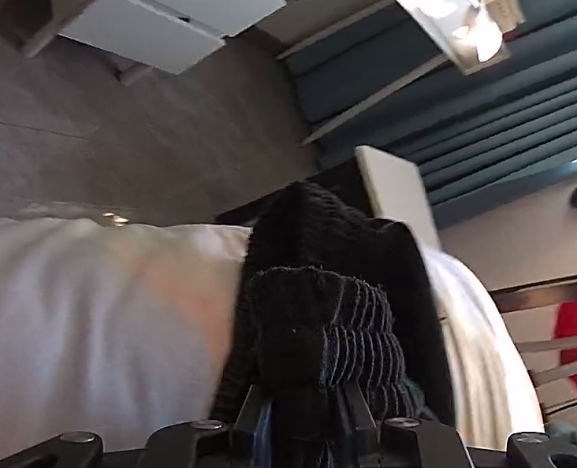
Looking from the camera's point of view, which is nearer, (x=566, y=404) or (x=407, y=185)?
(x=566, y=404)

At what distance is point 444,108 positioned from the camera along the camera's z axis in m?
1.974

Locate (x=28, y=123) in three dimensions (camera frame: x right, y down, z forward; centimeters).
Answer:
(-53.1, -23.0, 111.2)

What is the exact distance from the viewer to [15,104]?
3.589 ft

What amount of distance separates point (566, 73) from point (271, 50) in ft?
3.529

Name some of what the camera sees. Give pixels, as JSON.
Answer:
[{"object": "black garment", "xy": [331, 308]}]

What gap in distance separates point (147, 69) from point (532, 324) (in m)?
1.408

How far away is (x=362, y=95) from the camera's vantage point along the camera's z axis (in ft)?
6.755

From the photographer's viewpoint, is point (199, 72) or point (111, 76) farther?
point (199, 72)

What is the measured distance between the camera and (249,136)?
1.811 meters

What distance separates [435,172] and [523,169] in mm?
305

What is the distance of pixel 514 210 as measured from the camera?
1.923 m

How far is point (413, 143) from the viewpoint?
80.22 inches

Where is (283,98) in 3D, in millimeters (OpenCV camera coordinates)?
(-20, -491, 2095)

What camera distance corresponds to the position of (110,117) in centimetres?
131.9

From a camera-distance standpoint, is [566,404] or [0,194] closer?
[0,194]

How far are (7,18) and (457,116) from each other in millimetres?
1474

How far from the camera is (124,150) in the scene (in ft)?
4.346
